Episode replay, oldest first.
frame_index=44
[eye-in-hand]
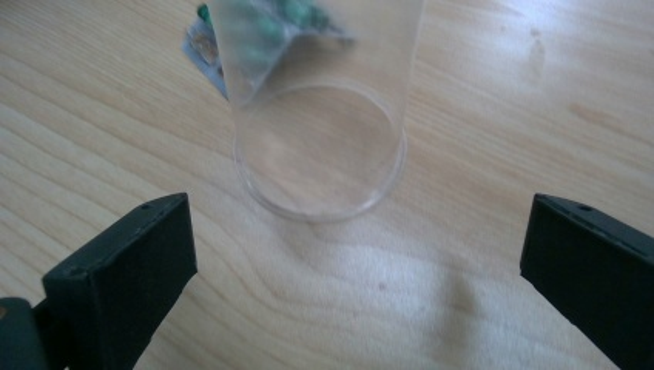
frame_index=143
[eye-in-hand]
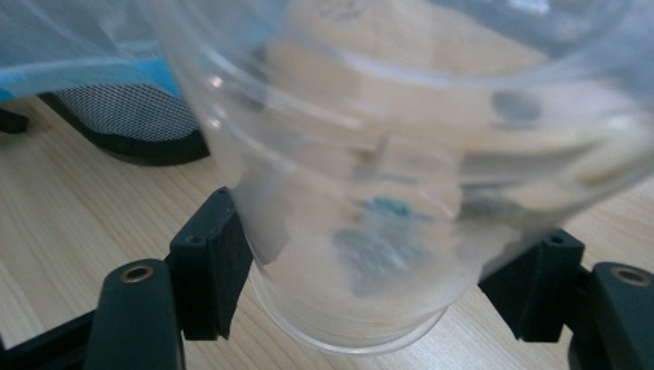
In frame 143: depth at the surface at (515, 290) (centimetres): 7.8
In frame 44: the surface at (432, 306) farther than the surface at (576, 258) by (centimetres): 4.1
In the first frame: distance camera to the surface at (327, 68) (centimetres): 16.1
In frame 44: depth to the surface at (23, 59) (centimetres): 16.4
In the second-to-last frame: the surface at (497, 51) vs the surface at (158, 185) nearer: surface at (158, 185)
